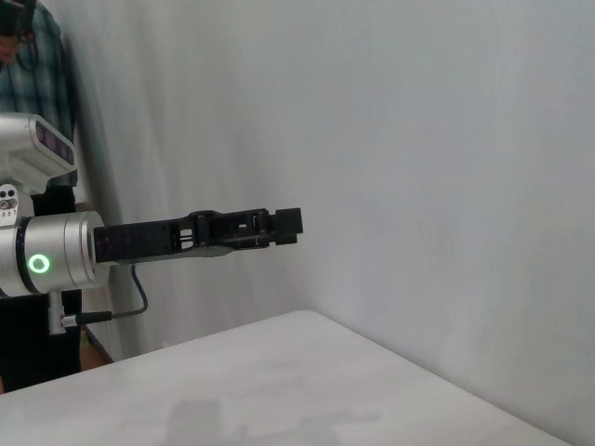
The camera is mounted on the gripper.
Which object has the greater depth, the point at (238, 45) or the point at (90, 195)?
A) the point at (238, 45)
B) the point at (90, 195)
-> B)
Which object has the greater depth, the point at (346, 224) or the point at (204, 145)?
A) the point at (346, 224)
B) the point at (204, 145)
-> B)
Which object has the greater depth, the point at (249, 291) or the point at (194, 267)?
A) the point at (194, 267)
B) the point at (249, 291)
-> A)
How much distance separates the camera from the point at (529, 173)?
A) 16.2cm
B) 28.4cm
C) 49.8cm
-> C)
